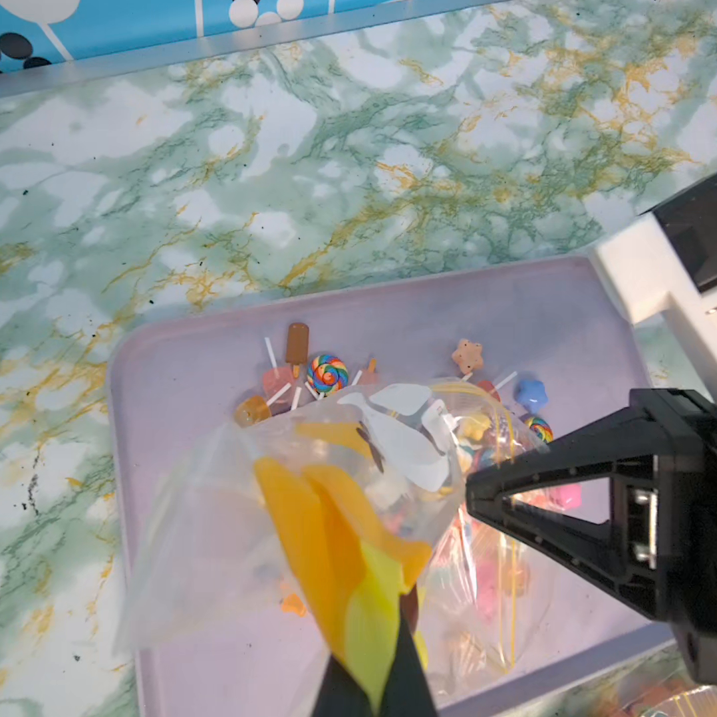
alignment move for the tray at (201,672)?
left: 9.6 centimetres; down: 18.7 centimetres
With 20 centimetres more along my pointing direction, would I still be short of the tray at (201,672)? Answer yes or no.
no
